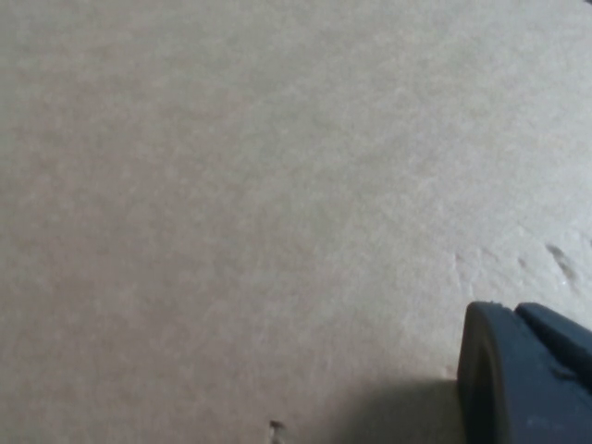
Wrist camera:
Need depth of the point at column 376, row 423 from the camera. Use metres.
0.142 m

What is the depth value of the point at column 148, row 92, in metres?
0.202 m

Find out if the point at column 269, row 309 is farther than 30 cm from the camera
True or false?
false

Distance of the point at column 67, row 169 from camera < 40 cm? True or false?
true

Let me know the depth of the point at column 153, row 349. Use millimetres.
142 mm

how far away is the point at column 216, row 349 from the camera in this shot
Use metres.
0.145 m

